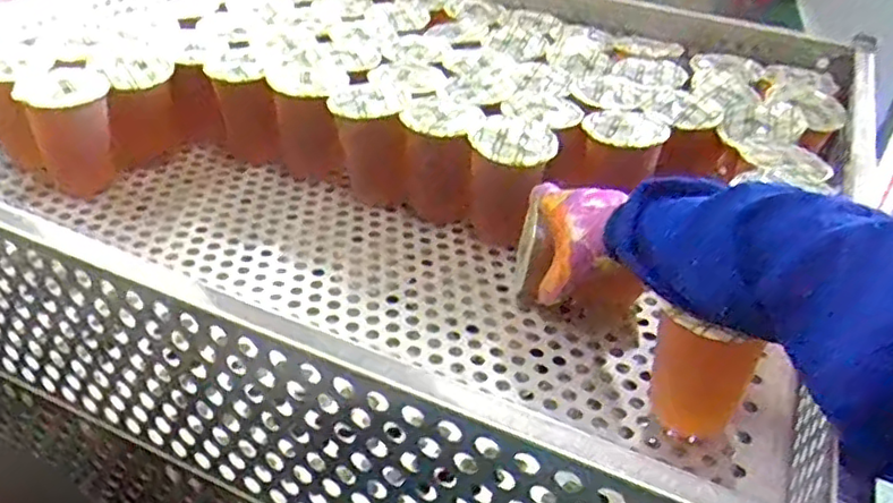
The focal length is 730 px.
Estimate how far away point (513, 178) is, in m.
0.722
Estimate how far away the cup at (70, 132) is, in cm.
78.9
